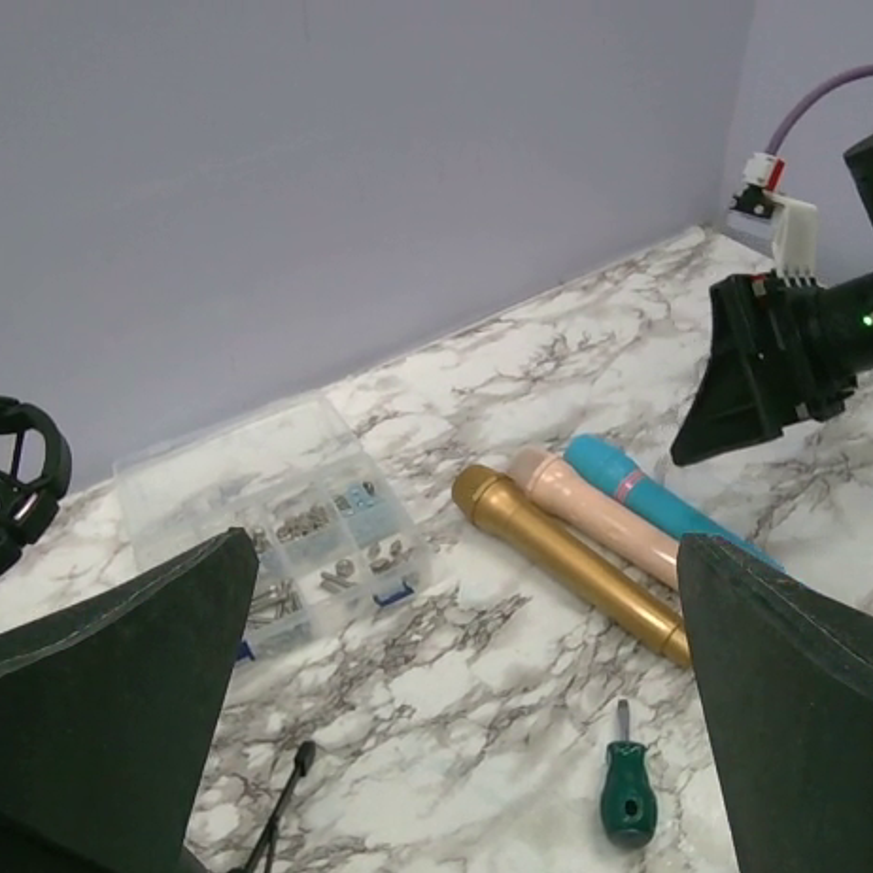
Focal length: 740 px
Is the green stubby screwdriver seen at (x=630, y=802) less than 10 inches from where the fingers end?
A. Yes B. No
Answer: B
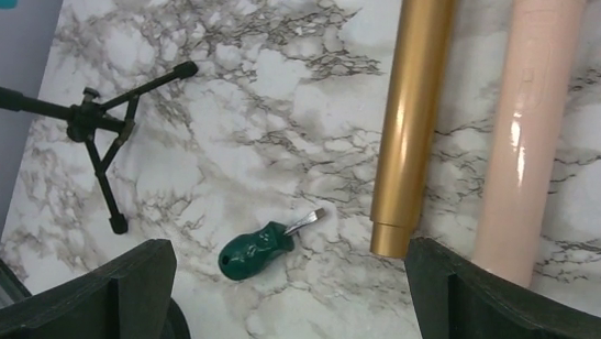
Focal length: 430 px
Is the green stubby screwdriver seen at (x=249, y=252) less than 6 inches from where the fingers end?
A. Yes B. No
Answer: B
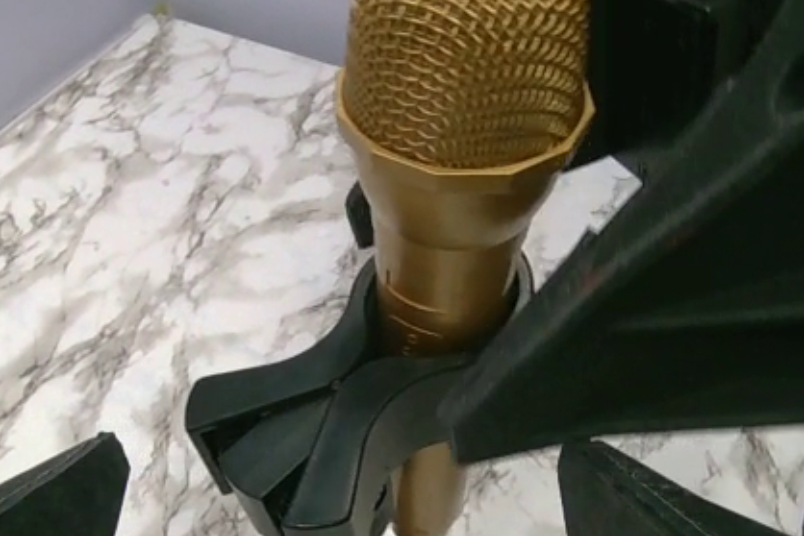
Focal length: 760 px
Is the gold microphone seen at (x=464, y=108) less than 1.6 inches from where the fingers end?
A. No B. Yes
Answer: A
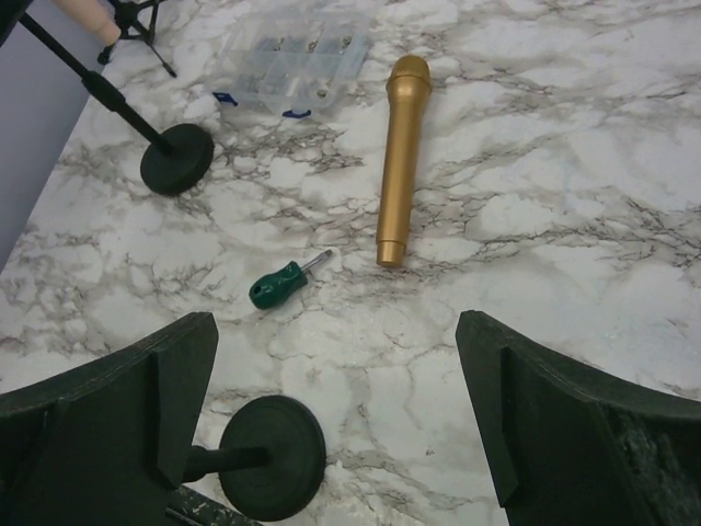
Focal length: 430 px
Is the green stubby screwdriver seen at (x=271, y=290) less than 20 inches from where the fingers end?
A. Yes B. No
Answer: A
